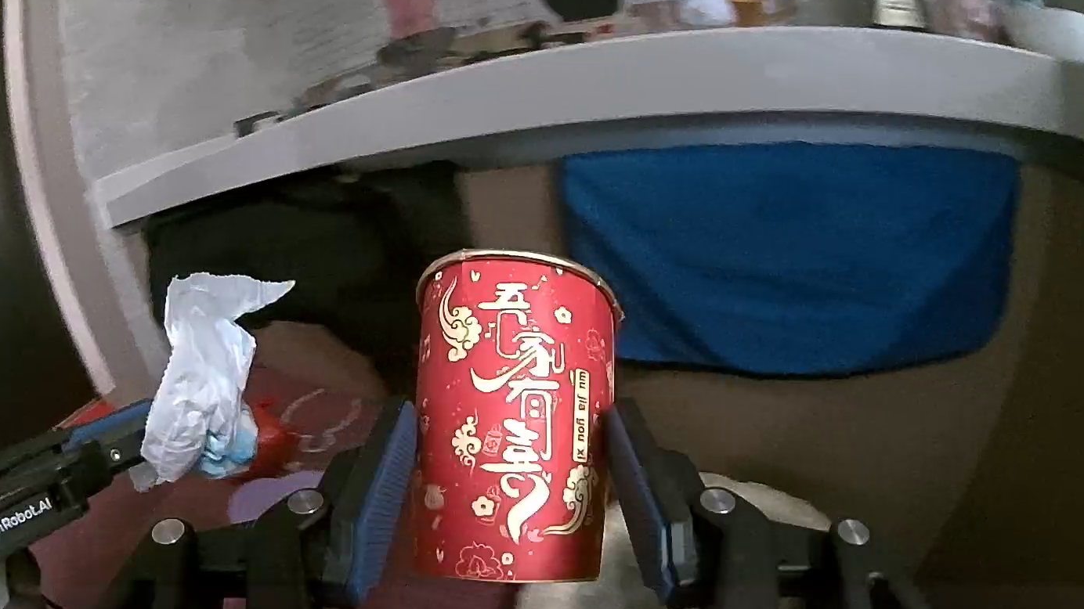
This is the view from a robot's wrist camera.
> The red cup — how wide is it in reality?
[1] 44 millimetres [2] 70 millimetres
1
> Find which of the pale plastic bag located at [200, 423] and the red cup lies farther from the camera.
[1] the pale plastic bag [2] the red cup
1
